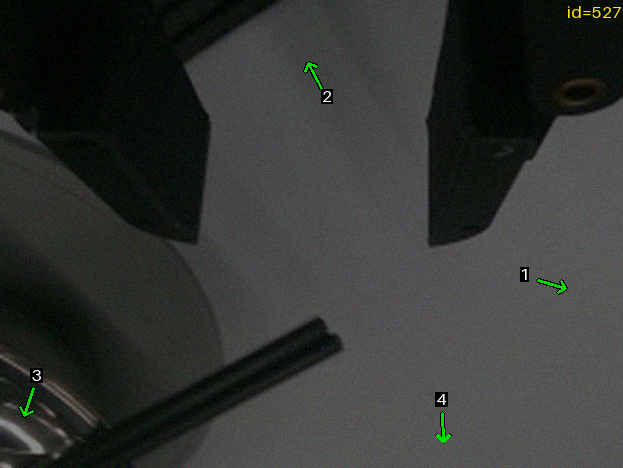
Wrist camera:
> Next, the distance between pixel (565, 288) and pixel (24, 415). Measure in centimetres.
17.3
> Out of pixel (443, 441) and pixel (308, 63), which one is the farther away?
pixel (443, 441)
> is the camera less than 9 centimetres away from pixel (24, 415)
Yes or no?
no
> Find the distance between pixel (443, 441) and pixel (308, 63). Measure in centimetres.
14.4
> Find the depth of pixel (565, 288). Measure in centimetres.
18.4
